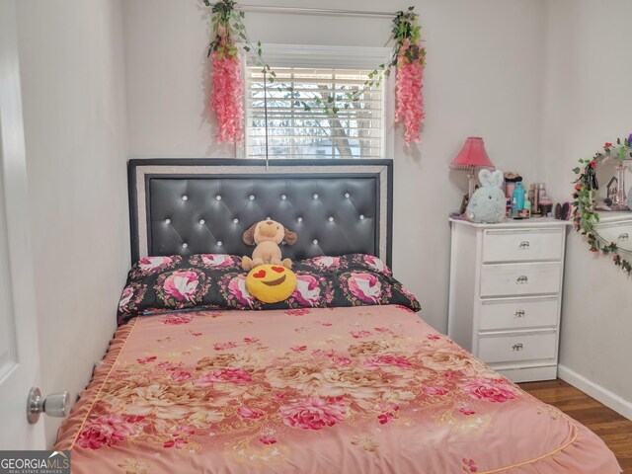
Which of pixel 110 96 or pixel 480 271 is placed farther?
pixel 480 271

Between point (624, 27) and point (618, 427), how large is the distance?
2124 millimetres

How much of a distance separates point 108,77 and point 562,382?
318 centimetres

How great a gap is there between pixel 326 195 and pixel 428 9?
53.8 inches

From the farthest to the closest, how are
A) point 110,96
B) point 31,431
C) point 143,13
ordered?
1. point 143,13
2. point 110,96
3. point 31,431

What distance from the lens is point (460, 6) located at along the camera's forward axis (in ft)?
11.7

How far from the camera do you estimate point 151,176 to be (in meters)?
3.33

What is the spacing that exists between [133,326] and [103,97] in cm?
112

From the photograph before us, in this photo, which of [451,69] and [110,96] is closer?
[110,96]

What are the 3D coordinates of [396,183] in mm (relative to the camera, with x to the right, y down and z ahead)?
(529, -354, 3600)

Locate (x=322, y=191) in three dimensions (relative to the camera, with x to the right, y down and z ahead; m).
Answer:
(0.04, -0.29, 3.50)

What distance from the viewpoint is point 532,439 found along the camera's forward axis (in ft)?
5.27

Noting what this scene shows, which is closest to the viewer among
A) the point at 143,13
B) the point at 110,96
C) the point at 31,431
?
the point at 31,431

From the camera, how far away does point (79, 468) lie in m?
1.43

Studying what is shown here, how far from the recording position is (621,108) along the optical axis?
299 cm

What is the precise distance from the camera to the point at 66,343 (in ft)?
6.01

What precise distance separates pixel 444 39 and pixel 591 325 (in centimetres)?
200

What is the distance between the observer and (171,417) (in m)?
1.68

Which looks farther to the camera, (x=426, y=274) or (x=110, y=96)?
(x=426, y=274)

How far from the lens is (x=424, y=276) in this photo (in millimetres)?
3705

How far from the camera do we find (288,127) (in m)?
3.48

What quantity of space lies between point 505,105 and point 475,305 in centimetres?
138

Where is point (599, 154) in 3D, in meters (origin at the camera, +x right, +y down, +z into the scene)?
(1.62, -0.47, 3.13)
